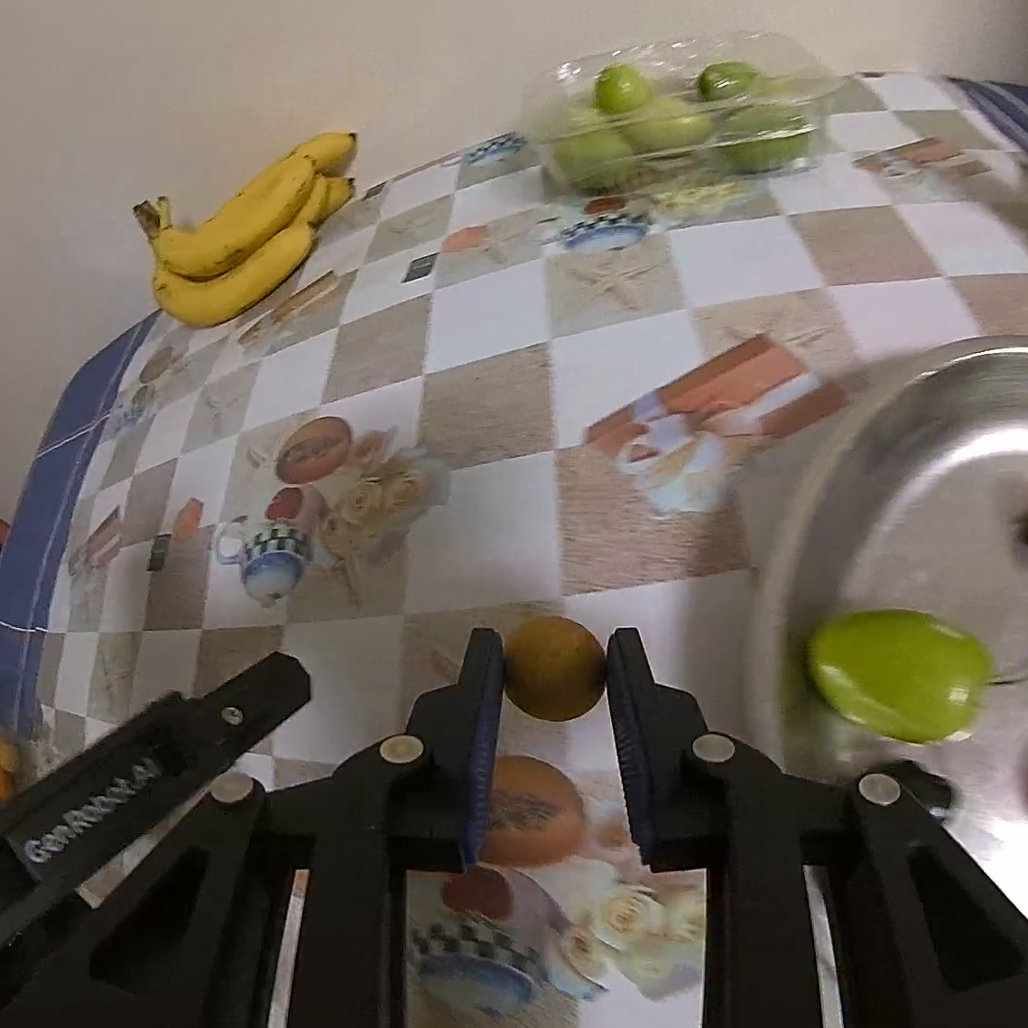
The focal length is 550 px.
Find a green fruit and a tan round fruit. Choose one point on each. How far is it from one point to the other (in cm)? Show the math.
Green fruit: pixel (893, 671), depth ≈ 12.3 cm
Tan round fruit: pixel (552, 654), depth ≈ 12.7 cm
Difference in the image plane ≈ 9.2 cm
Depth difference = 12.7 - 12.3 = 0.4 cm
Total distance = √(difference in the image plane² + depth difference²) = √(9.2² + 0.4²) = 9.2 cm
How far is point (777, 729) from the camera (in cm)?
12.5
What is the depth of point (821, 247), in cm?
22.9
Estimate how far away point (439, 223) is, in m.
0.341
